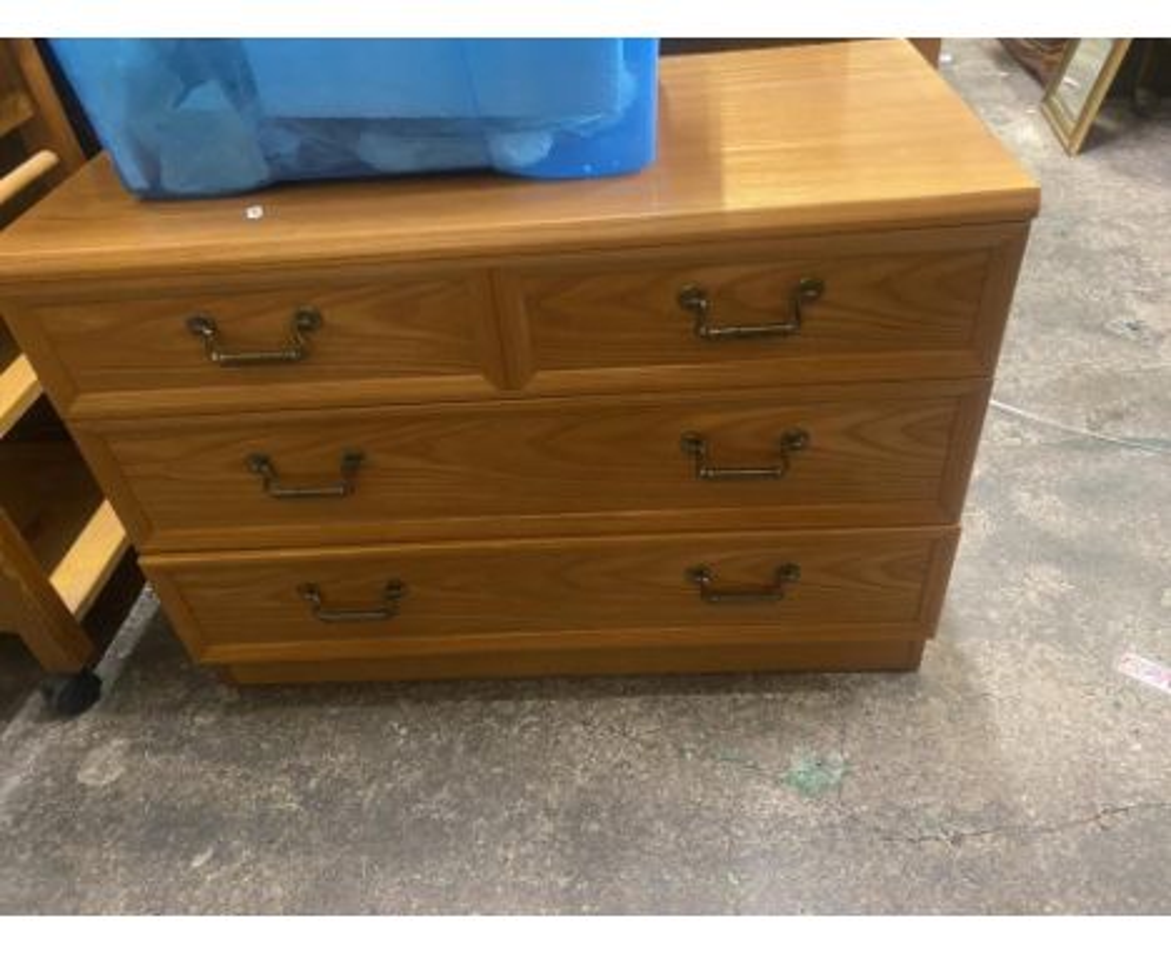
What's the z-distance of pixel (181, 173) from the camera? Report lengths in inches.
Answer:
37.2 inches or so.
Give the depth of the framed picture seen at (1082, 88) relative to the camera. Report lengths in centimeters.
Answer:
Roughly 243.0 centimeters.
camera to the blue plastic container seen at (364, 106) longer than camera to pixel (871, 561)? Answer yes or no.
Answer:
no
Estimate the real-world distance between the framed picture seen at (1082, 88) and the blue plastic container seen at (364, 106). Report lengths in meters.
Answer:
Around 2.037 meters.
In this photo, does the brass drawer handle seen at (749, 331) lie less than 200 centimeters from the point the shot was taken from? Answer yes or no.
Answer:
yes
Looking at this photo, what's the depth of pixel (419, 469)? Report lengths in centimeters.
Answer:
Somewhere near 104.3 centimeters.
